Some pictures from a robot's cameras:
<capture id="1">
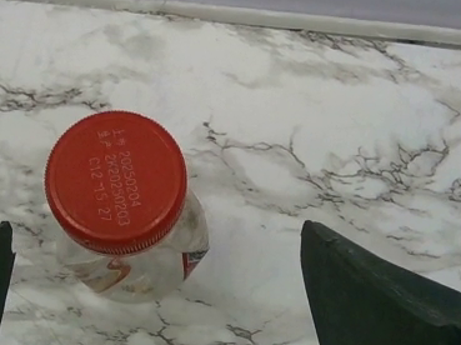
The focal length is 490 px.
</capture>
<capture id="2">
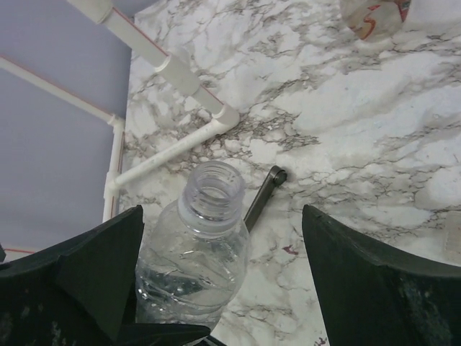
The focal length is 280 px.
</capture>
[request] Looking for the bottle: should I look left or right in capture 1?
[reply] Left
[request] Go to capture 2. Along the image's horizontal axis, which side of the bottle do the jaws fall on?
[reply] Left
